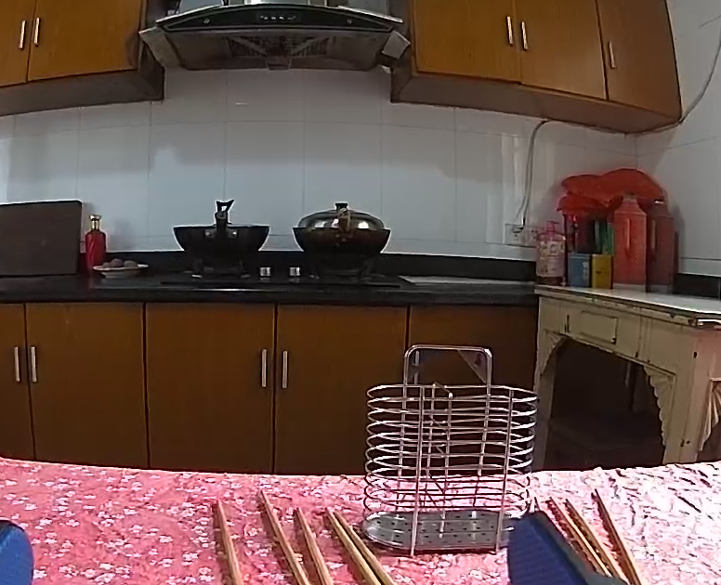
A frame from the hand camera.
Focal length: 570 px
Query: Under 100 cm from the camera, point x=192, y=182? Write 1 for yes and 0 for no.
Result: 0
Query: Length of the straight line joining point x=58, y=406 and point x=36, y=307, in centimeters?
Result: Estimated: 30 cm.
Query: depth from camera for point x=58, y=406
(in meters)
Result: Depth: 1.51 m.
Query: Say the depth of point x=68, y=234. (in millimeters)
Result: About 1959 mm from the camera.
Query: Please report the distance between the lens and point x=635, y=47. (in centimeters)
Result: I'd estimate 191 cm.
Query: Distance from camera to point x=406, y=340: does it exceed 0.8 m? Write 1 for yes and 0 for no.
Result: 1
